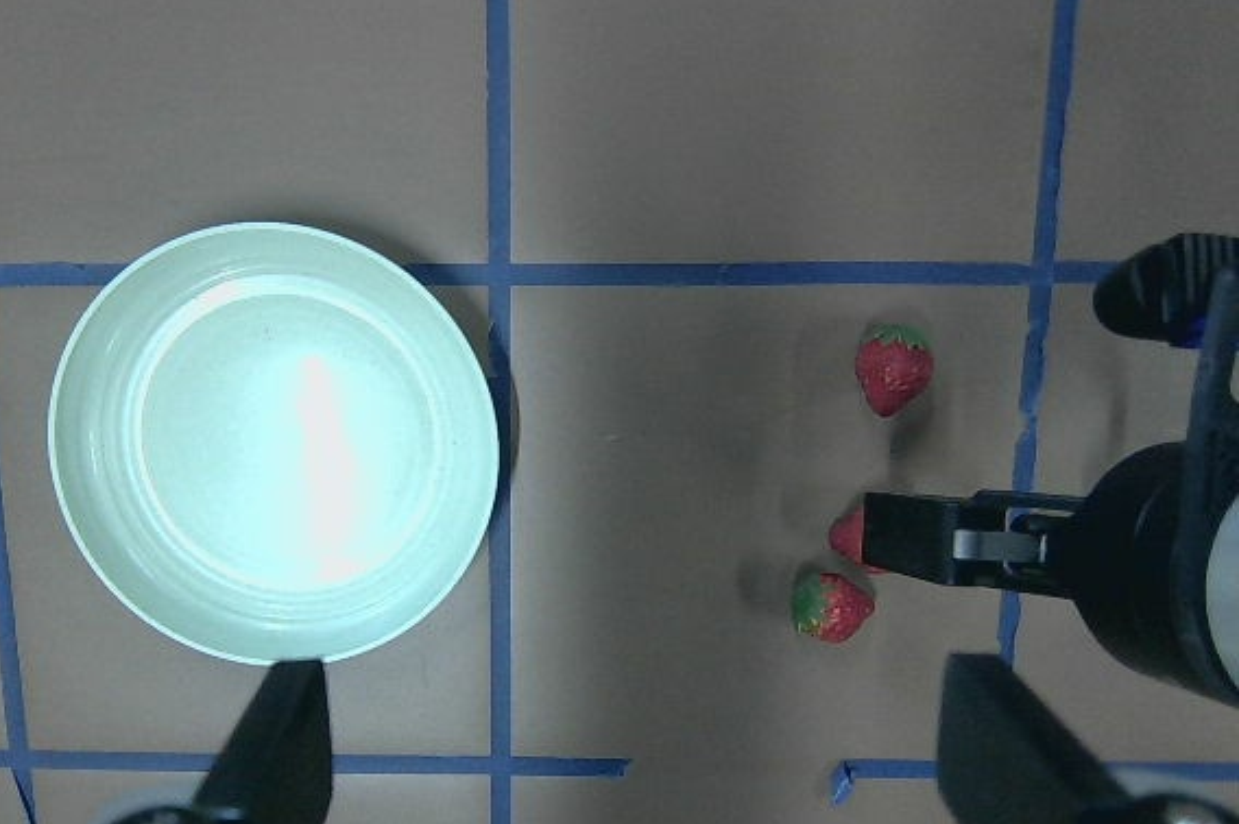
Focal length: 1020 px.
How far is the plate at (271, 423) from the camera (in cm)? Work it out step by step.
Actual size ≈ 19.7 cm
Edges: (49, 442), (496, 442)
Apparent size = 496 - 49 = 447 px
Depth = focal length × actual size / apparent size = 1020 × 19.7 / 447 = 45.0 cm
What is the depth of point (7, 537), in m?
0.482
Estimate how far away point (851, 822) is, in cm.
50.2
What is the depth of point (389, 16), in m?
0.433
